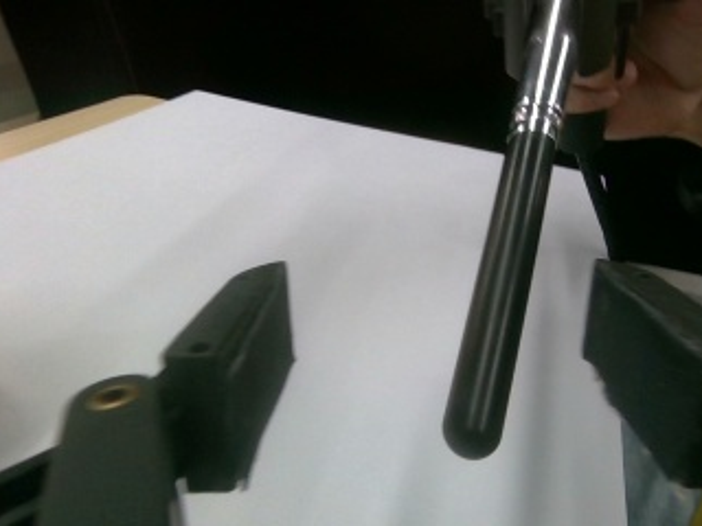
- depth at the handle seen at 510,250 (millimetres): 98
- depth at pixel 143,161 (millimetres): 439
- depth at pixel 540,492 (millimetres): 199
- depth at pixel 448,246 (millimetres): 353
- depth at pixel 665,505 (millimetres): 244
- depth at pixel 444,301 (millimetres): 303
